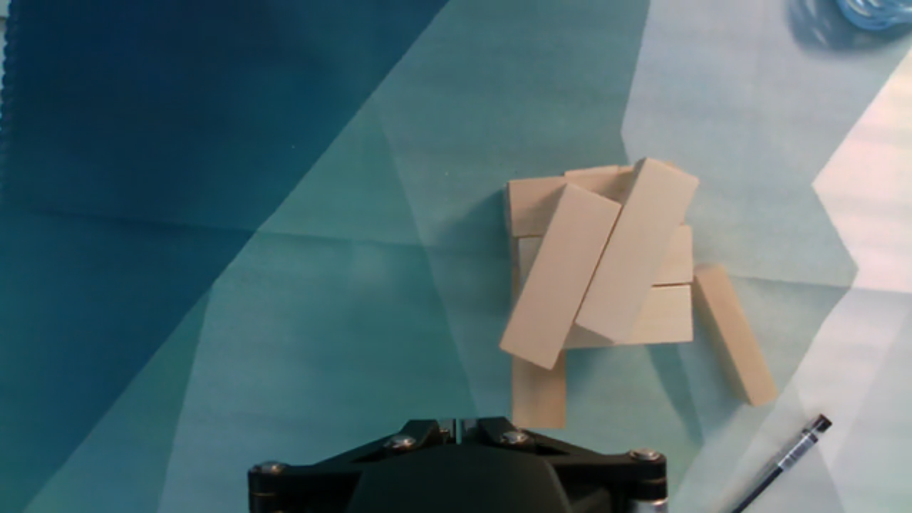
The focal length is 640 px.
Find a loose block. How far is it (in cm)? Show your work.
Pixel: (734, 332)
Edges: (699, 265), (759, 403)
Size in the image = √((759 − 699)² + (403 − 265)²) = 150 px
Actual size ≈ 7.9 cm
Distance = focal length × actual size ÷ size in the image = 640 × 7.9 ÷ 150 = 33.7 cm
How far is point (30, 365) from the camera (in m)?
0.36
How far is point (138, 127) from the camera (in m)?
0.35
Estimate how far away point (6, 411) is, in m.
0.36
